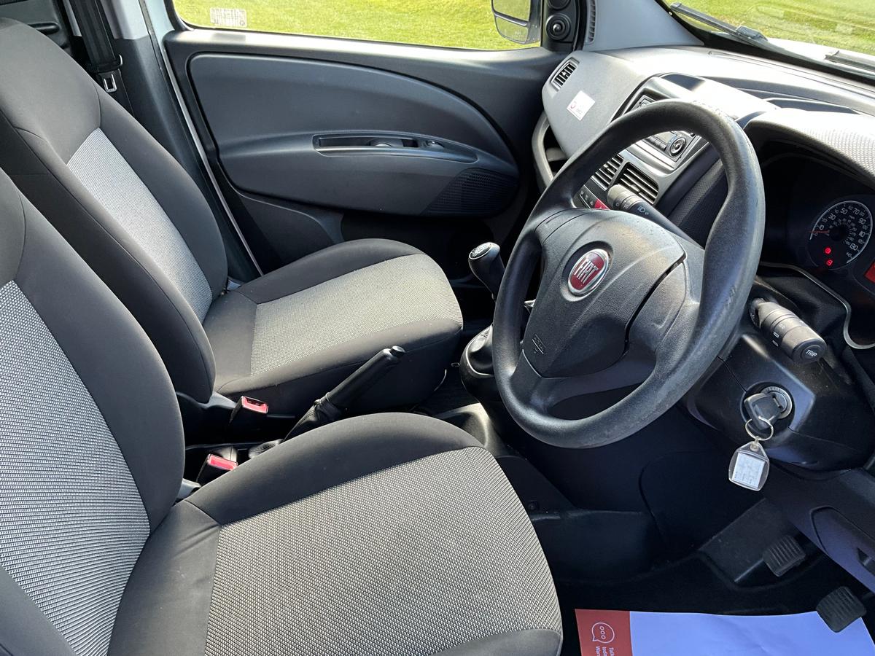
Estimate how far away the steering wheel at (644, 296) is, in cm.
78.7
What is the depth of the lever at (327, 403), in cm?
121.9
